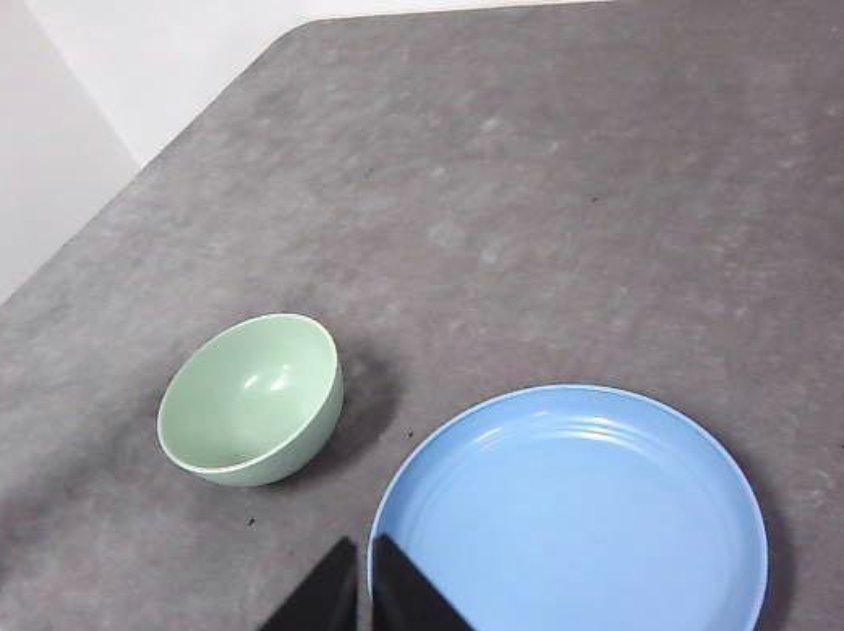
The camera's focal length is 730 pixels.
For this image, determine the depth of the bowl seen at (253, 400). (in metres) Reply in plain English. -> 0.558 meters or so.
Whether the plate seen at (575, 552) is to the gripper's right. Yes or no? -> yes
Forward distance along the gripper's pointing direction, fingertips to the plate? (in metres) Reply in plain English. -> Estimated 0.227 meters.
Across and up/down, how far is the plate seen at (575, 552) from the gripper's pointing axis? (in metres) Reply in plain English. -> Move 0.114 meters to the right and 0.152 meters down.
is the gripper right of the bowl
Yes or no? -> yes
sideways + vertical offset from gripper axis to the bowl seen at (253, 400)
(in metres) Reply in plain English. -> Aligning the claw with the bowl seen at (253, 400) in gripper coordinates takes 0.083 meters to the left and 0.140 meters down.
